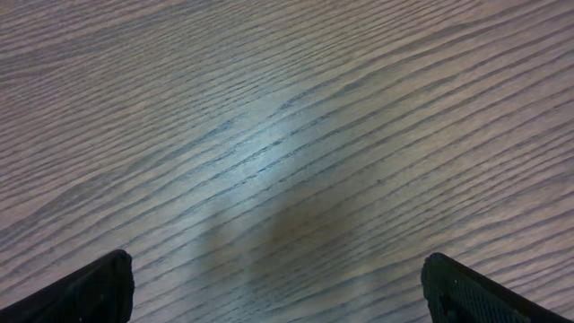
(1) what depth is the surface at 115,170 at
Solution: It's roughly 18.6 centimetres from the lens.
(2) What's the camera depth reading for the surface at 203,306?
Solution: About 17.8 centimetres.
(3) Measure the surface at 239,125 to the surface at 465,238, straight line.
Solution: About 16.1 centimetres, straight-line.
